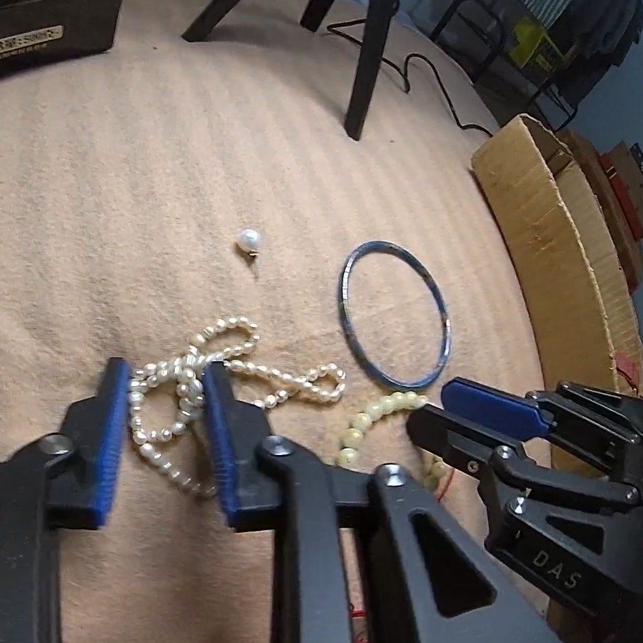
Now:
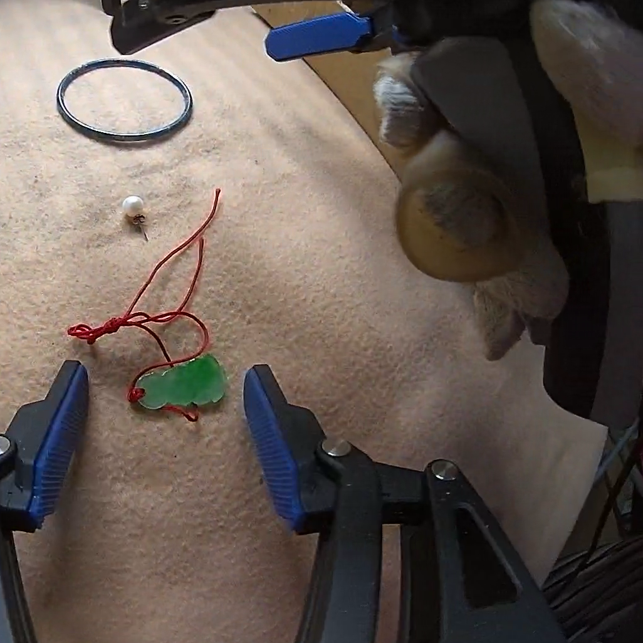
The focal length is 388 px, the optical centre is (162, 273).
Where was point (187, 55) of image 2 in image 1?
[440, 248]
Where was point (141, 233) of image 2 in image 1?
hidden
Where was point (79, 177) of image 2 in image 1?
[362, 439]
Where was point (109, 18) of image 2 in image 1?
[361, 151]
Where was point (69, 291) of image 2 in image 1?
hidden
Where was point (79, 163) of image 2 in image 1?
[363, 419]
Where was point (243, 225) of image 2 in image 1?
[461, 492]
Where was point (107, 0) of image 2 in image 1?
[355, 119]
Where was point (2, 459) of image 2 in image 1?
on the gripper
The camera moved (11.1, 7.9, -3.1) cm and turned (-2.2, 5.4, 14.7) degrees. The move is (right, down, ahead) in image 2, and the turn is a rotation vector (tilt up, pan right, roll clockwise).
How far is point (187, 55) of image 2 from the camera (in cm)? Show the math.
Match in image 1: (440, 248)
Lens distortion: too large to triangulate
Depth ~ 21.7 cm
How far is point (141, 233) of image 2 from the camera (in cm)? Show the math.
Match in image 1: hidden, so can't triangulate
Depth ~ 15.2 cm
